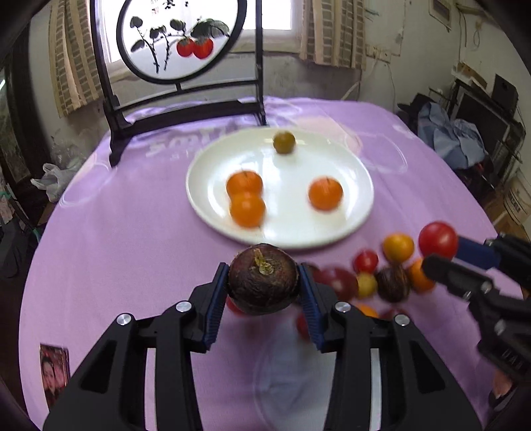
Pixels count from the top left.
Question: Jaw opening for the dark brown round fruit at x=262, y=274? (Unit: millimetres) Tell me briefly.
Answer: Maybe 38 mm.

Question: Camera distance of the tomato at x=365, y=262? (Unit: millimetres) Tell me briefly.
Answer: Looks like 193 mm.

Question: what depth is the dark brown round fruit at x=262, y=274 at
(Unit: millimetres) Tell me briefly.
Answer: Somewhere near 106 mm.

